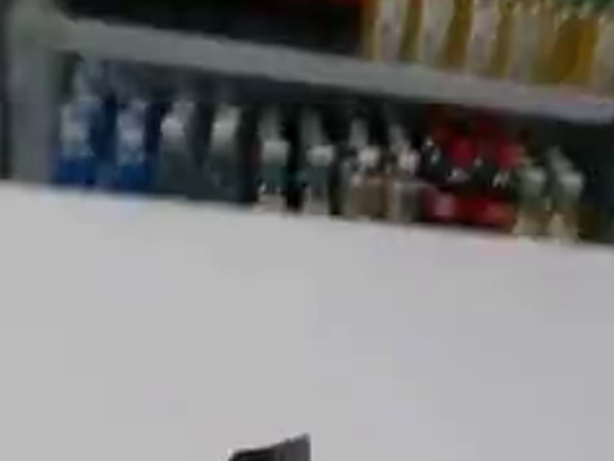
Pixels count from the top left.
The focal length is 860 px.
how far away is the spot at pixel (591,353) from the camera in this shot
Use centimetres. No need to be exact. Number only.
51
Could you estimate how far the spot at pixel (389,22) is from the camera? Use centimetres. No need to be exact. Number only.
129
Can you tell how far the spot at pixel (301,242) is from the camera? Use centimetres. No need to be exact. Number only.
60
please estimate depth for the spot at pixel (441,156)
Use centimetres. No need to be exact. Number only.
141
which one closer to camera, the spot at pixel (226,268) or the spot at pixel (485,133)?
spot at pixel (226,268)
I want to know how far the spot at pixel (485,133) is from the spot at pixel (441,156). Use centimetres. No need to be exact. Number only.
11
